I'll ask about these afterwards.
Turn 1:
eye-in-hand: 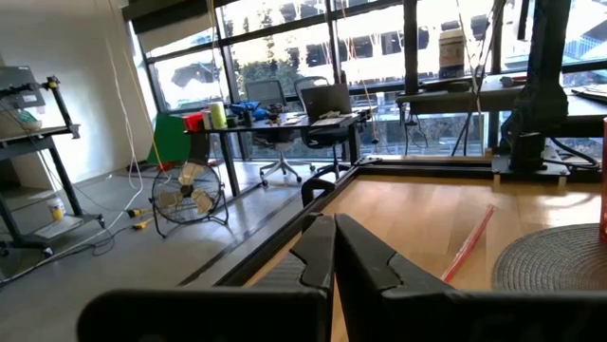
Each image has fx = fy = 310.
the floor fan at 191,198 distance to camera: 9.6 feet
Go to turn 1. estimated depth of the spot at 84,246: 9.2 feet
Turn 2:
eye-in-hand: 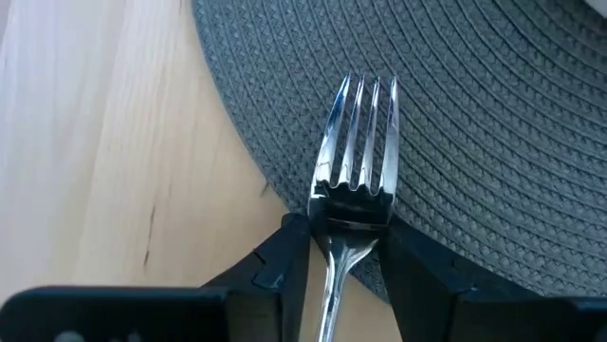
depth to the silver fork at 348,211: 0.3 feet
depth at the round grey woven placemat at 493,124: 0.3 feet
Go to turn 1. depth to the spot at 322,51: 11.6 feet
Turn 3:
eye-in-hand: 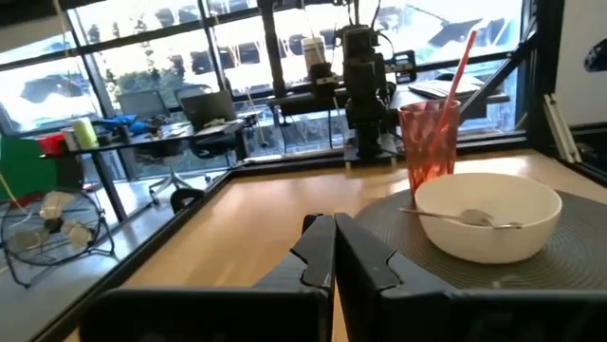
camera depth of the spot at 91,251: 8.3 feet
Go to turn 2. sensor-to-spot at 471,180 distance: 0.3 feet
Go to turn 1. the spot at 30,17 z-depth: 12.5 feet
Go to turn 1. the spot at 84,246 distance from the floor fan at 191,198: 3.4 feet
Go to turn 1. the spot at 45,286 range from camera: 7.4 feet
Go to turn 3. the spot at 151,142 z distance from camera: 7.8 feet
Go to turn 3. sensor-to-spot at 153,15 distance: 10.9 feet
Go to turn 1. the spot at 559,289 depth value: 1.1 feet
